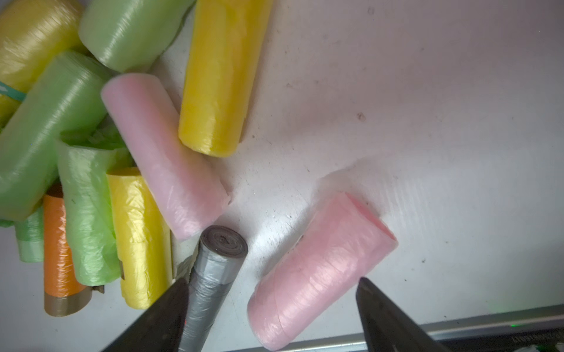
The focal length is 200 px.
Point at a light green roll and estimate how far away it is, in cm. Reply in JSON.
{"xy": [128, 31], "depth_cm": 15.7}
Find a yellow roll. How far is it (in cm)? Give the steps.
Location: (232, 22)
Opposite edges: (187, 65), (253, 80)
Apparent size = √((253 − 187)² + (80 − 65)²) = 68 px
Actual size ≈ 4.9 cm
Depth = focal length × actual size ÷ apparent size = 200 × 4.9 ÷ 68 = 14.4 cm
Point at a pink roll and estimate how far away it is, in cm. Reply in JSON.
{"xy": [191, 197], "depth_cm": 16.5}
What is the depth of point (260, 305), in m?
0.176
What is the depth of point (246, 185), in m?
0.196
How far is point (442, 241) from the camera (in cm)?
16.5
